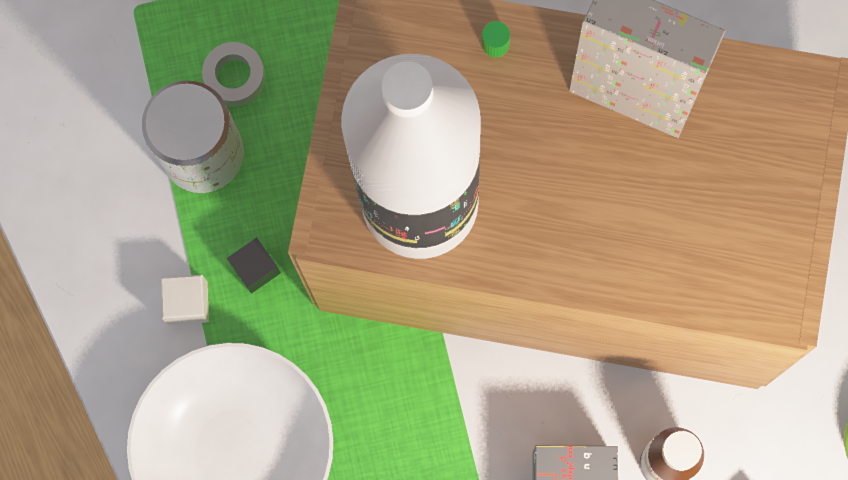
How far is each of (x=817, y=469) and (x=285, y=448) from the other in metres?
0.457

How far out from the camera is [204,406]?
5.293 ft

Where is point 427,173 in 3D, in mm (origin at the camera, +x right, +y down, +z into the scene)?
(2, -41, 1158)

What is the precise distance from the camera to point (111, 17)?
169.3 cm

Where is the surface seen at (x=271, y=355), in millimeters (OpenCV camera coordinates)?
(-130, 98, 1581)

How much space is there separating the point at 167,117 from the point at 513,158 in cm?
32.1

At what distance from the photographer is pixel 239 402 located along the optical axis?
63.54 inches

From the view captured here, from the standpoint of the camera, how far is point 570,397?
1.614m

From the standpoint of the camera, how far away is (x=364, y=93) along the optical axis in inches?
45.37

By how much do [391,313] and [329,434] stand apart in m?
0.114

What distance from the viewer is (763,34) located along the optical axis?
1676 millimetres

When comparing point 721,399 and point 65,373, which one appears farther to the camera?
point 65,373

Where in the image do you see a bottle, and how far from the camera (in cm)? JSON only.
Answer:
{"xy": [414, 153], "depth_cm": 114.2}

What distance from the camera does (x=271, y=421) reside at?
1610mm

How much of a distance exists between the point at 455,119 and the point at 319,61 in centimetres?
55.1

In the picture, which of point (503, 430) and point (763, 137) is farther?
point (503, 430)

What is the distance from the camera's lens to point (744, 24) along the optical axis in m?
1.678

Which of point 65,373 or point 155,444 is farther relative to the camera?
point 65,373
